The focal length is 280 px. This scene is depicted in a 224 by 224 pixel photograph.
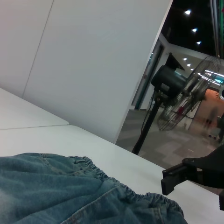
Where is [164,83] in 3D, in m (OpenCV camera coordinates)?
(0.347, -0.186, 1.903)

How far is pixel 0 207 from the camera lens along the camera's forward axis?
1.024ft

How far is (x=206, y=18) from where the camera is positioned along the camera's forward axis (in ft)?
16.606

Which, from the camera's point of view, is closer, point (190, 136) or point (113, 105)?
point (113, 105)

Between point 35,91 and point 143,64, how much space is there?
0.402m

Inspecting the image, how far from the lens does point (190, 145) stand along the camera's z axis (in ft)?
15.359

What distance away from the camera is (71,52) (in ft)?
3.187

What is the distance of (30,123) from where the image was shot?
73.9 cm

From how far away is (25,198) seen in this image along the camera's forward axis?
0.345m

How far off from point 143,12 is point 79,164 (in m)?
0.576

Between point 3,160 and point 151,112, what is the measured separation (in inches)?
61.64

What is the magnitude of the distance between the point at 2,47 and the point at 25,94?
0.203 m

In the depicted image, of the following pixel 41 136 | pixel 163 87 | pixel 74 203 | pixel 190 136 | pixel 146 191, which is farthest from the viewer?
pixel 190 136

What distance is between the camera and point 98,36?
0.942 meters

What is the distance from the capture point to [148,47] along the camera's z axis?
895mm

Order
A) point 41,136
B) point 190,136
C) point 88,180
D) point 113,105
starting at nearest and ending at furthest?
point 88,180
point 41,136
point 113,105
point 190,136

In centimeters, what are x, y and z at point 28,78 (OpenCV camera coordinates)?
(-30.5, -12.2, 102.4)

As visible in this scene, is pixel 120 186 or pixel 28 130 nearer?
pixel 120 186

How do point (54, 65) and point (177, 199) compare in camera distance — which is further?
point (54, 65)

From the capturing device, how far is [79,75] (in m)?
0.962

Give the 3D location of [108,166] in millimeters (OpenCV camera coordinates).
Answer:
(-9, 124, 647)

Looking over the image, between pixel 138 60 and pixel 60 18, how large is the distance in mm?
320

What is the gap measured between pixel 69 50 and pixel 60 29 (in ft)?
0.267
